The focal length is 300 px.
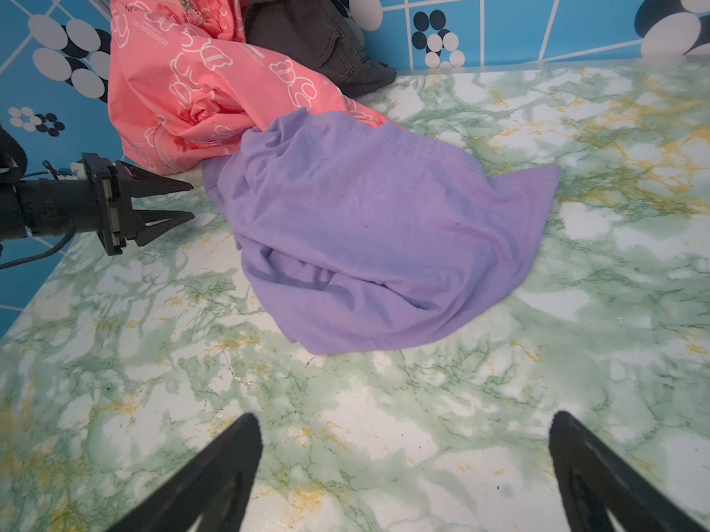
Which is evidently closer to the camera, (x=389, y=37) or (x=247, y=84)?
(x=247, y=84)

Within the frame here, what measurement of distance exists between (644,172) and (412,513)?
0.37 m

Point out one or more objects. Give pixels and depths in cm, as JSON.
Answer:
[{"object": "cloth", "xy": [368, 221], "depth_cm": 34.2}]

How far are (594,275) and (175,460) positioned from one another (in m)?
0.44

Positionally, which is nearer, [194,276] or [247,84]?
[247,84]

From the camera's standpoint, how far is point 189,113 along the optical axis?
42.7 centimetres

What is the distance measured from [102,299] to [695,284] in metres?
0.70

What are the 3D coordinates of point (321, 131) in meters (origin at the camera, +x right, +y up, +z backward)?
(-0.039, 0.161, -0.386)

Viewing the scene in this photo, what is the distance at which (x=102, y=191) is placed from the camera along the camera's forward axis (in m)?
0.38

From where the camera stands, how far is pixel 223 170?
464 mm

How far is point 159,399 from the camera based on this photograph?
37.5 centimetres

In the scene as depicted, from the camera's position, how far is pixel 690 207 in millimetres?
230

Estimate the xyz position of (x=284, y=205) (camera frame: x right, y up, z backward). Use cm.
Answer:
(-7.9, 6.7, -36.3)

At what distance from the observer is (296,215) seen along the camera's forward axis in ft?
1.18

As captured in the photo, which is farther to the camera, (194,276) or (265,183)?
(194,276)

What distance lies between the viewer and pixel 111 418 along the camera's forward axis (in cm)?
39.1

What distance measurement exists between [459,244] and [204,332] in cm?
31.4

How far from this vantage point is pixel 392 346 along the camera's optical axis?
290 mm
